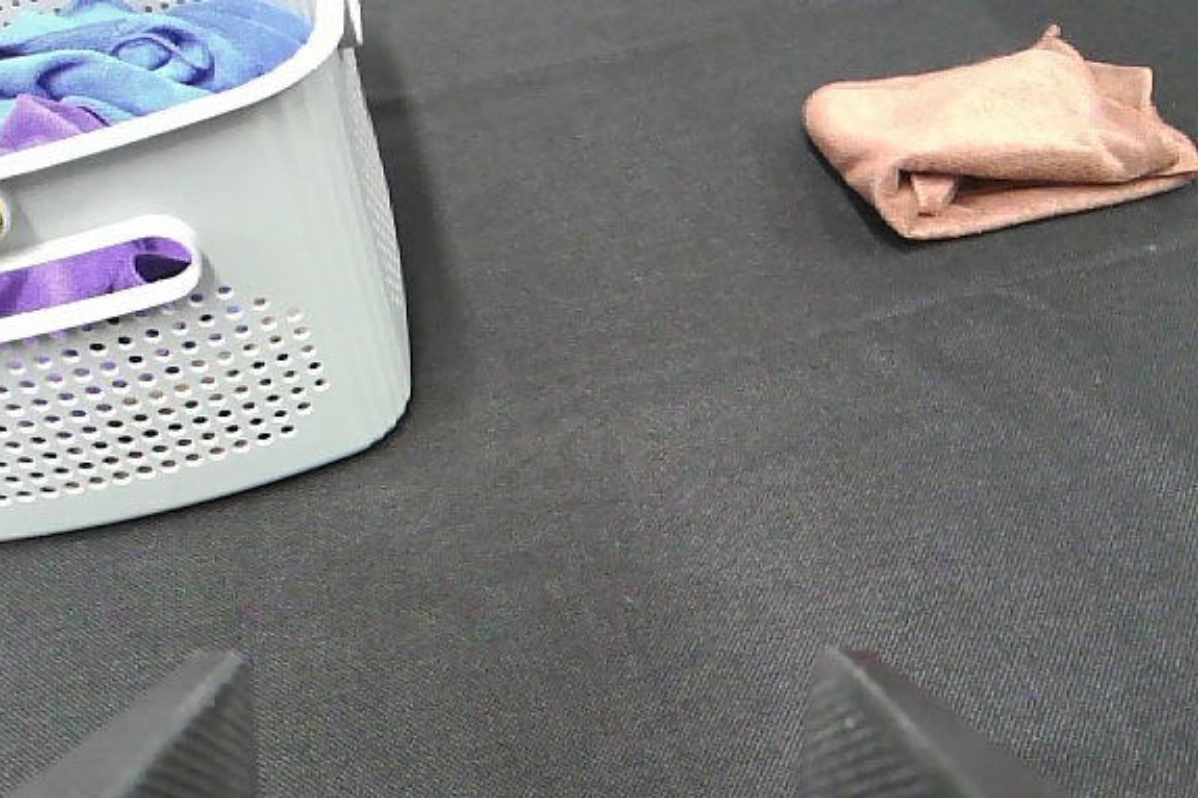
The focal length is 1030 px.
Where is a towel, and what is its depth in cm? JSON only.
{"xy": [999, 132], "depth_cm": 54.3}
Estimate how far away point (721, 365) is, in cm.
49.7
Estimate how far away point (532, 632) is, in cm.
41.4
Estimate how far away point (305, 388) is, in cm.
43.6
